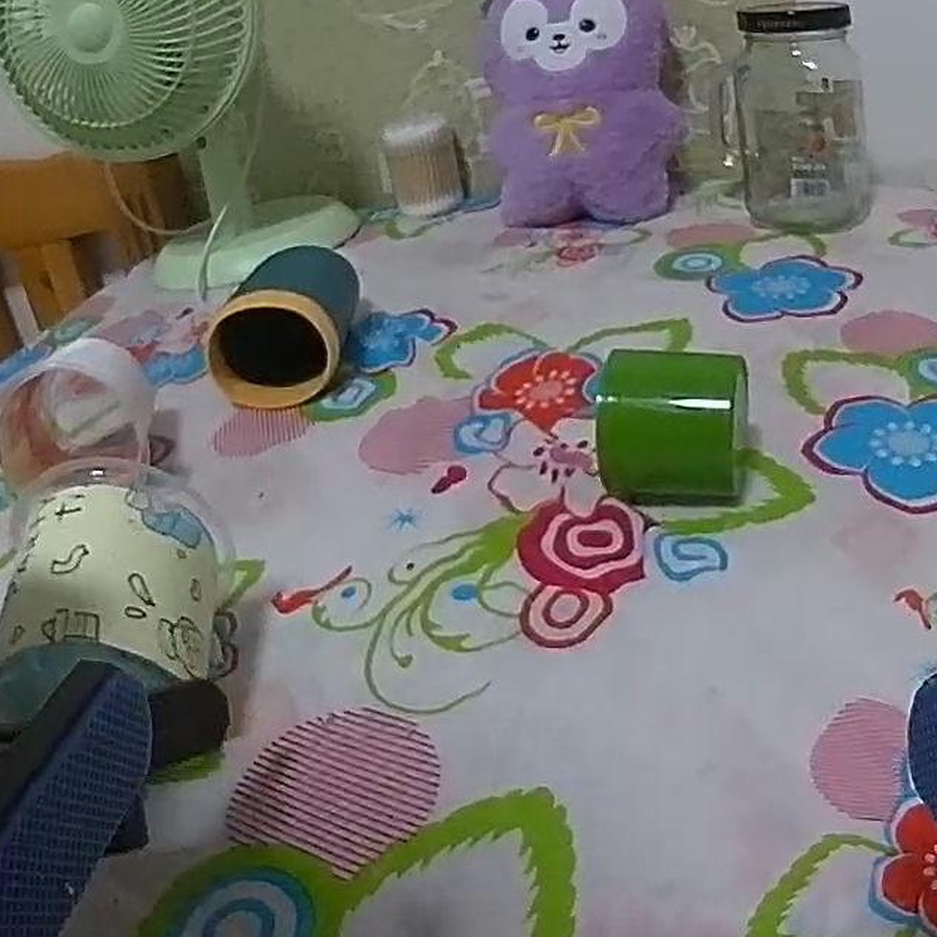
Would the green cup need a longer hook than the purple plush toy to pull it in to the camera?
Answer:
no
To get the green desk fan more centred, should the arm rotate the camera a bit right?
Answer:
no
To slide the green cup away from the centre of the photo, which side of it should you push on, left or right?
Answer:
left
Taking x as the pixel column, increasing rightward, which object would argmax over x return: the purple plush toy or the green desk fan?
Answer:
the purple plush toy
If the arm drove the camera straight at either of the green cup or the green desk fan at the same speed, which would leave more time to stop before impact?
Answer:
the green desk fan
